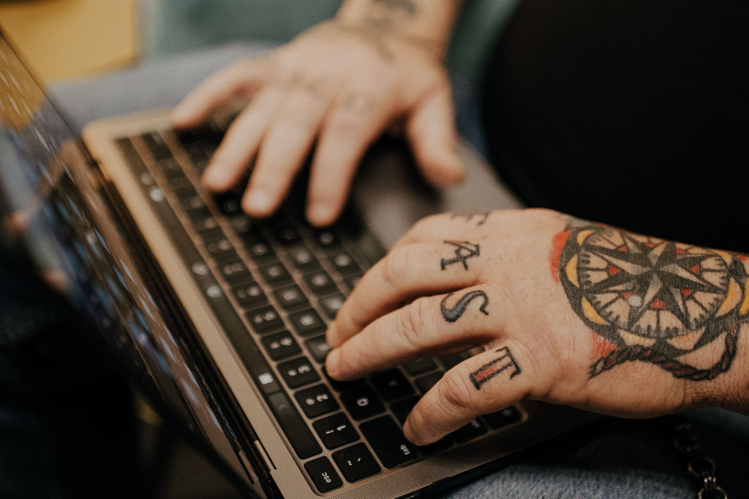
[request] Verify: the surface at column 735, row 181 has smaller depth from the camera than the surface at column 671, row 331. Reply YES or NO.
[reply] NO
[request] how far away is the metal chain from the camera in this shot
Answer in centimetres.
[reply] 33.0
[request] Tell me the distance from the camera to the laptop keyboard. Answer in centimetres.
[reply] 35.1
[request] Tell me the distance from the camera to the surface at column 173, row 130. Answer in centimetres.
[reply] 43.9
[request] From where this photo was taken, how far away is the surface at column 519, row 102? Answer in centimetres.
[reply] 50.0
